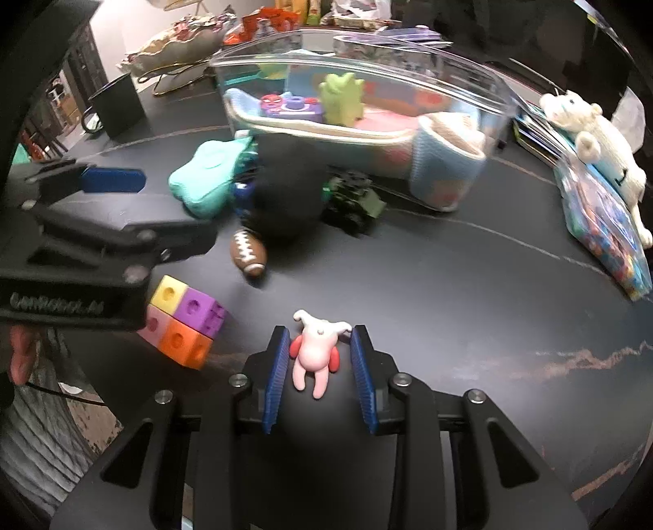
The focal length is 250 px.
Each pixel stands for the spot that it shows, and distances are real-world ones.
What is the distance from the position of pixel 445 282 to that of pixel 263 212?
0.113 m

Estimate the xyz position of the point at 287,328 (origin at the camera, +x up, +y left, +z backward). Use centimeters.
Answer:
(-3.4, 1.8, -13.0)

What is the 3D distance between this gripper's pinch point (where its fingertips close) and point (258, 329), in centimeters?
3.5

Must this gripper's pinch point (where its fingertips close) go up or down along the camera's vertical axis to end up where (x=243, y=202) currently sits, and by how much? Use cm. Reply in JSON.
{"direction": "up", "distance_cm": 6.8}

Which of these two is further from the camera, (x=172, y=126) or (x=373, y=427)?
(x=172, y=126)

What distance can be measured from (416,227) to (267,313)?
0.362ft

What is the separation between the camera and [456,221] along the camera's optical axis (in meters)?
0.158

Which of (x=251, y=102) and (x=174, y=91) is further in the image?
(x=174, y=91)

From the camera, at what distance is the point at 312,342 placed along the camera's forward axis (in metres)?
0.116

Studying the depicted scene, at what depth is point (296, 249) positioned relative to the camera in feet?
0.499

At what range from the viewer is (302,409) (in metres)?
0.112

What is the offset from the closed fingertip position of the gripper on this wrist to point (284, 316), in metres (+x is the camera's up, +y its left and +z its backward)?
(0.008, 0.021, -0.004)

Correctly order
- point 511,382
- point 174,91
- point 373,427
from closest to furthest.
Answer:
point 373,427, point 511,382, point 174,91

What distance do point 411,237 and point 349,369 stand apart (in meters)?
0.092

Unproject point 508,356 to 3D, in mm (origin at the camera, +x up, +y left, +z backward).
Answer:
(-56, -115, -113)

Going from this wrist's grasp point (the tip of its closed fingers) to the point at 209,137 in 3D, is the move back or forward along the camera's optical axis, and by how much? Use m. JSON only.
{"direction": "forward", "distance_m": 0.095}

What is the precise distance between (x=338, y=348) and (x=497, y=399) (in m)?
0.103

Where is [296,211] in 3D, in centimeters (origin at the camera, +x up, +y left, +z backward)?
(2.7, 1.2, -12.1)

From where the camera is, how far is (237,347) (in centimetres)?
12.5

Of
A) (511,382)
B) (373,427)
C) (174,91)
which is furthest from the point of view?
(174,91)

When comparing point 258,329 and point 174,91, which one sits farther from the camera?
point 174,91

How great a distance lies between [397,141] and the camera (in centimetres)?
13.6

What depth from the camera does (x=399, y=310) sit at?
0.133 m

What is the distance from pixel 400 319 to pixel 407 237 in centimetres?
5.6

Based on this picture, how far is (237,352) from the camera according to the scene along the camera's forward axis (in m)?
0.124

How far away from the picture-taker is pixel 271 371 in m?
0.086

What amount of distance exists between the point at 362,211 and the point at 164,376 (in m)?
0.156
